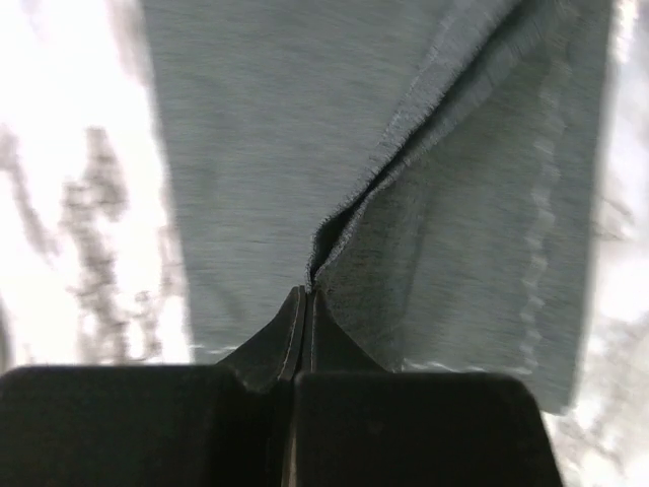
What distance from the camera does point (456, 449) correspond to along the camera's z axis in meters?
0.029

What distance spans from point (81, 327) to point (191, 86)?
0.747 ft

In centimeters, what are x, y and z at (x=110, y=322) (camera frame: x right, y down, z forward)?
(-17.6, 6.0, 31.9)

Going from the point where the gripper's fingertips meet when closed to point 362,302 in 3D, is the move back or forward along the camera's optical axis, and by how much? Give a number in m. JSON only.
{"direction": "forward", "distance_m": 0.072}

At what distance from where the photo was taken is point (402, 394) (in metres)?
0.032

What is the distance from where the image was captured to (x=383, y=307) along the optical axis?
0.227 m

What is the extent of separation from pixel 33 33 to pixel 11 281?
0.681 ft

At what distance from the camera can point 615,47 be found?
16.8 centimetres

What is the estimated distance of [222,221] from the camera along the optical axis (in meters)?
0.255

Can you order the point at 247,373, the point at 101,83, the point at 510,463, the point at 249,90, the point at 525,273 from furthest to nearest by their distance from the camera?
the point at 101,83
the point at 249,90
the point at 525,273
the point at 247,373
the point at 510,463

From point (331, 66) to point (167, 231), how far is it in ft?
0.512

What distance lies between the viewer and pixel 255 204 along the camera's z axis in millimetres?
241

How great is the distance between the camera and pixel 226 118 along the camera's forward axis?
23.5 cm

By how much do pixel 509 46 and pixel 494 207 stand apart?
0.074m

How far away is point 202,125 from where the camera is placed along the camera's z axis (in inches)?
9.53

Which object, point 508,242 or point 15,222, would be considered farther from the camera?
point 15,222

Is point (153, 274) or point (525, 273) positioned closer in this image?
point (525, 273)

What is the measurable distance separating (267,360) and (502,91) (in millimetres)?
169

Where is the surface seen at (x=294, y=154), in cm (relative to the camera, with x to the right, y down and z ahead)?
(-1.8, -5.2, 22.3)

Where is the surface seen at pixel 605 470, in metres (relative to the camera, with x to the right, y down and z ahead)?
(0.160, 0.127, 0.226)

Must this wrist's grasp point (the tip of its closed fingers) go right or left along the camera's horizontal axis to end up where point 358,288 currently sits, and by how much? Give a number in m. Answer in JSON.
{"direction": "right", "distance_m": 0.023}

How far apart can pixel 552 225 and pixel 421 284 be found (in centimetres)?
7.2

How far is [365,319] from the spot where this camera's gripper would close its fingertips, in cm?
8.3

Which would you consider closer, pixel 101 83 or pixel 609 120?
pixel 609 120

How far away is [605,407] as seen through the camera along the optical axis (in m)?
0.216

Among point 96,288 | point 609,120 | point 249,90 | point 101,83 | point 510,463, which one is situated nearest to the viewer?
point 510,463

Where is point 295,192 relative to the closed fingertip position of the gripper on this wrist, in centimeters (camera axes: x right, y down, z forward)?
(-1.2, -5.1, 8.0)
